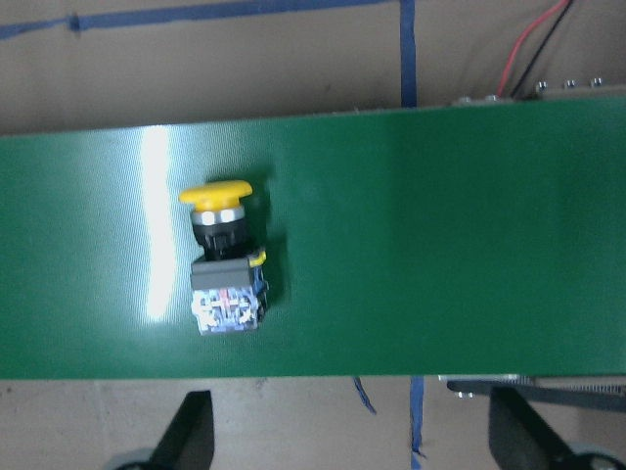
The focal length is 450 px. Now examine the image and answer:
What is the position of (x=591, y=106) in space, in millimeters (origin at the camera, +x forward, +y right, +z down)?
(237, 144, -67)

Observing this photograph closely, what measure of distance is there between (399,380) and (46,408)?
0.948 feet

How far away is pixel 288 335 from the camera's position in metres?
0.270

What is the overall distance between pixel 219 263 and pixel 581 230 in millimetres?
197

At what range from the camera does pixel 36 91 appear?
0.335 metres

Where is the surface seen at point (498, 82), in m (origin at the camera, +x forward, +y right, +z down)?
(0.306, 0.123, -0.102)

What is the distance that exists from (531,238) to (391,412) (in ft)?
0.578

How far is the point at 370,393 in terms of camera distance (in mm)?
347

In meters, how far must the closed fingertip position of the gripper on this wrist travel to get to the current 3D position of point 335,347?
0.109

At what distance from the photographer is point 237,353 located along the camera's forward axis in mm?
274

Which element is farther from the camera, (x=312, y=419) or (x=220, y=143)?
(x=312, y=419)

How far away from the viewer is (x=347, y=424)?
35.3cm

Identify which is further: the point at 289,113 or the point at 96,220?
the point at 289,113

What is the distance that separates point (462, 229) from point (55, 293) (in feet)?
0.811

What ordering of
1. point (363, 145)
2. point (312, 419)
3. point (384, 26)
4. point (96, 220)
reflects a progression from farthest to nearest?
point (312, 419)
point (384, 26)
point (96, 220)
point (363, 145)

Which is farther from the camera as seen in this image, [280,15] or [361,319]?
[280,15]

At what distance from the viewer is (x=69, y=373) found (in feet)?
0.933

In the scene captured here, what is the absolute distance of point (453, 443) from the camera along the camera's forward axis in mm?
347

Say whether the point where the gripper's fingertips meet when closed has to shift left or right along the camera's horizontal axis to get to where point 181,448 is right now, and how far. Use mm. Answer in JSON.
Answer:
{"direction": "left", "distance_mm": 45}

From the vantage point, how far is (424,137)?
248 millimetres

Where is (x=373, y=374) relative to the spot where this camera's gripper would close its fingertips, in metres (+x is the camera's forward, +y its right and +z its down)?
(0.108, 0.022, 0.024)

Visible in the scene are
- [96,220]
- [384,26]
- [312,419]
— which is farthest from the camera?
[312,419]

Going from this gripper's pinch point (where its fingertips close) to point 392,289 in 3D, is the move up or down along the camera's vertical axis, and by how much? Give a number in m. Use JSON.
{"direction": "up", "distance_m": 0.026}

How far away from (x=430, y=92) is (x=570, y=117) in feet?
0.319

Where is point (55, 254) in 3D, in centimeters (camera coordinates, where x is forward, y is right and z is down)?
(27.7, -15.9, 1.2)

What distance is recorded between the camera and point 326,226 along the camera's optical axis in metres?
0.261

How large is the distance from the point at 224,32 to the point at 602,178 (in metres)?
0.255
